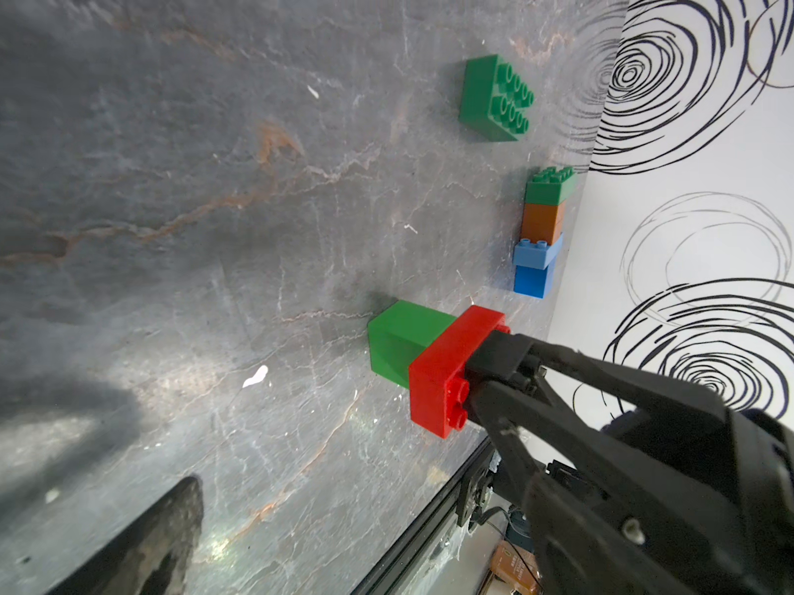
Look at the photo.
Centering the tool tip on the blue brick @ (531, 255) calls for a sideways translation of 18 cm to the right.
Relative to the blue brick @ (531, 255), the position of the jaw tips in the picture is lower.
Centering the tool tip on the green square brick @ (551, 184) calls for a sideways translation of 19 cm to the right.
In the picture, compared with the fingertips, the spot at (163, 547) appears lower.
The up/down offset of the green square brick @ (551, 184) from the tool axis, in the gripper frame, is 4 cm up.
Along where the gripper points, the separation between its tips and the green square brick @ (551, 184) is 27 cm.
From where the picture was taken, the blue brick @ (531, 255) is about 34 cm away.
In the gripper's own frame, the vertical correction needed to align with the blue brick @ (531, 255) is 3 cm down.
